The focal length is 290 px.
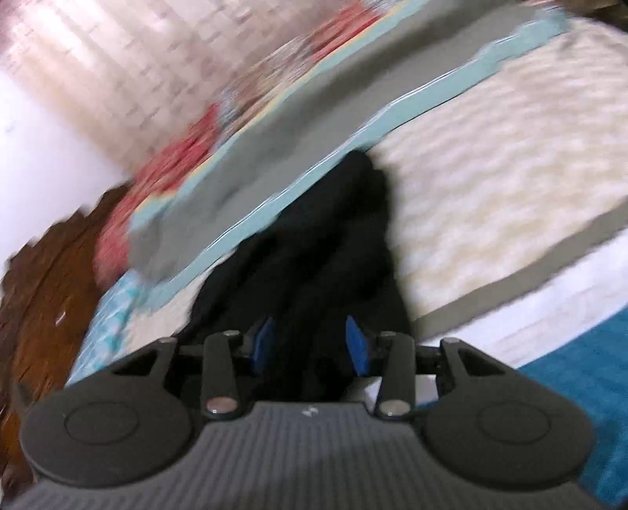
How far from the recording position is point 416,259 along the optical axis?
25.1 cm

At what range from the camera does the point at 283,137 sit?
63.3 centimetres

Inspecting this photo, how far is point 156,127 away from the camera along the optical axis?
133.5cm

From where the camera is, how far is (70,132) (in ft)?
3.94

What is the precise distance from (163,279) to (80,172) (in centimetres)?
100.3

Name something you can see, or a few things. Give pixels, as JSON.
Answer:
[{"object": "pants", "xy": [334, 235]}]

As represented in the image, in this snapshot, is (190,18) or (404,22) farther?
(190,18)

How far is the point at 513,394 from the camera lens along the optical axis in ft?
0.17

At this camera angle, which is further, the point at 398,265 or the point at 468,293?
the point at 398,265

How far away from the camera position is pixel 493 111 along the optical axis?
10.25 inches

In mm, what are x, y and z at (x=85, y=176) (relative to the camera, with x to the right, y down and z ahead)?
(-1232, -422, 1239)

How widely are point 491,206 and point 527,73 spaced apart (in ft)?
0.72

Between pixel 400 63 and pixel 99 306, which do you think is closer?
pixel 400 63

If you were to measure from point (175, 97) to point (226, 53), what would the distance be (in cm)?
35.2

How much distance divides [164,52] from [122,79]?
0.974ft

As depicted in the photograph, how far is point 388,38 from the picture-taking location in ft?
1.49

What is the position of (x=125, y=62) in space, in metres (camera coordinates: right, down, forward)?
(-0.918, -0.954, 1.027)

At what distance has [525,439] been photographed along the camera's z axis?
0.121 feet
